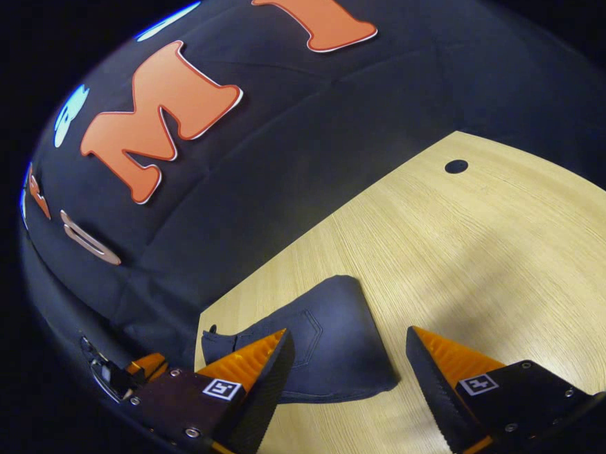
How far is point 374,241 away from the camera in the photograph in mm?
372

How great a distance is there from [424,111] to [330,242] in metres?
0.40

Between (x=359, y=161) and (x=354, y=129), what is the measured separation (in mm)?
84

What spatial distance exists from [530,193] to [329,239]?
40.0 cm

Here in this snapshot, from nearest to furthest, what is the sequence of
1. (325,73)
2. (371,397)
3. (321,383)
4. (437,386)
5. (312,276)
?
(437,386)
(371,397)
(321,383)
(325,73)
(312,276)

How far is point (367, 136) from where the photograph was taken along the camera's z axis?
0.41 m

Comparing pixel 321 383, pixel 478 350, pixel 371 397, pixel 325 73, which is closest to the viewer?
pixel 478 350

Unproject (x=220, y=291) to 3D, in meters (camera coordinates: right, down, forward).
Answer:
(-0.271, 0.224, 0.651)

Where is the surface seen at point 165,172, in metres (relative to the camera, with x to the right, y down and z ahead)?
(-0.283, -0.126, 0.374)

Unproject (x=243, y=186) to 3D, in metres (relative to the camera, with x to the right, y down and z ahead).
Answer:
(-0.124, -0.094, 0.441)

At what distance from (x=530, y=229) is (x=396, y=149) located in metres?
0.35

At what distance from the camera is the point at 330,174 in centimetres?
46.0

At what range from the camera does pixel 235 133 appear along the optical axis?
362mm

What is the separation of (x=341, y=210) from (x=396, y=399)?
0.45m

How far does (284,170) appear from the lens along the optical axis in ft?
1.43

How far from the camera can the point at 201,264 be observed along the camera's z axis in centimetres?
56.1

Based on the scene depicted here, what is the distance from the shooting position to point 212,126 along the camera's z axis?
13.43 inches

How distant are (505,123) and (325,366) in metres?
0.77

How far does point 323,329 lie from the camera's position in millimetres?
273

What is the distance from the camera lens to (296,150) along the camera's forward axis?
411mm

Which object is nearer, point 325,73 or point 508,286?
point 508,286

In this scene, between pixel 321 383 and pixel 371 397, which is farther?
pixel 321 383

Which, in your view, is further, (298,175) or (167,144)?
(298,175)
